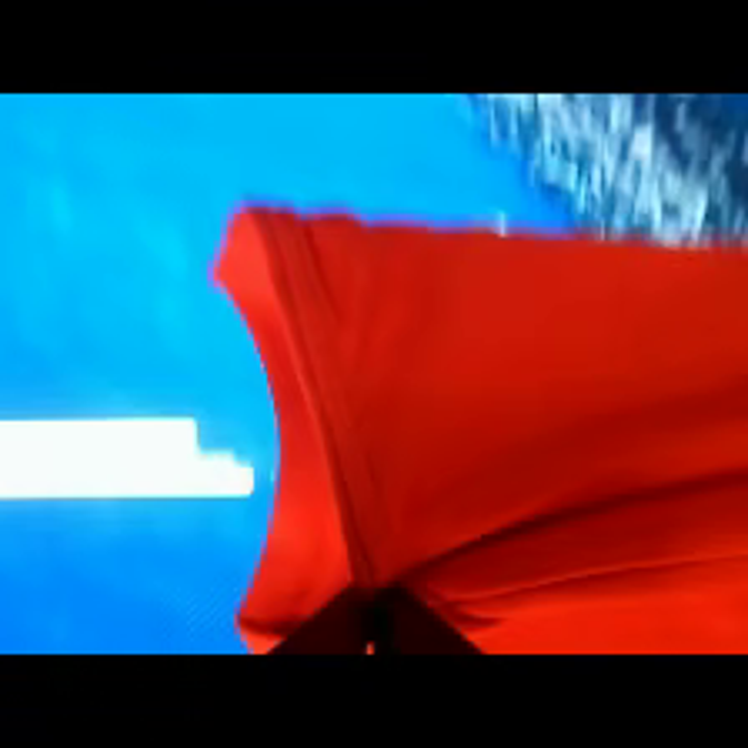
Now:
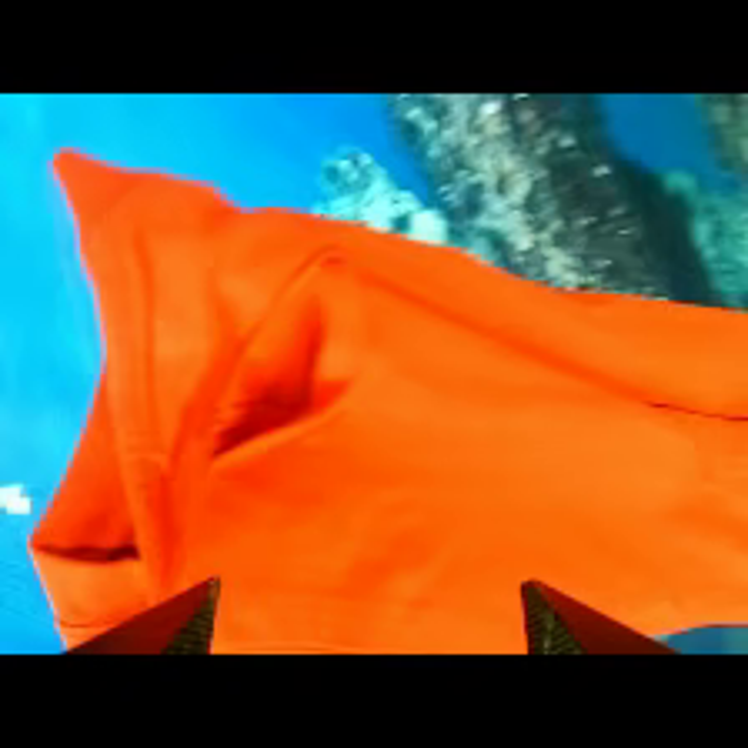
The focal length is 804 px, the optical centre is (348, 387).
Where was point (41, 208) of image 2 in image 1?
[224, 352]
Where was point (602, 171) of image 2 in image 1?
out of view
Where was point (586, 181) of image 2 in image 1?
out of view
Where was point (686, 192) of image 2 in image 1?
out of view
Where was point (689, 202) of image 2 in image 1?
out of view
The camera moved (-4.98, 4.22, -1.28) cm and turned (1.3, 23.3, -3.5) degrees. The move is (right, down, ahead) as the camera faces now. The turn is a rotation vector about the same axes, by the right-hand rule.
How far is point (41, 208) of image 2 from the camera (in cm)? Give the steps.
In image 1: (224, 352)
Lens distortion: small
Without the rotation = (224, 352) rotated by (-1.3, -23.3, 3.5) degrees = (-153, 346)
Parallax in x = -153 - 41 = -194 px
Pixels from centre = -153 - 348 = -501 px
Depth = (focal length · move right - pixels from centre · move ahead) / parallax = (804 · (-4.98) - (-501) · (-1.28)) / (-194) = (-4003.92 - 641.28) / (-194) = -4645.2 / (-194) = 23.9 cm
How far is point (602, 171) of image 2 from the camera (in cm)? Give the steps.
In image 1: out of view, so can't triangulate
Depth ≈ 30.7 cm
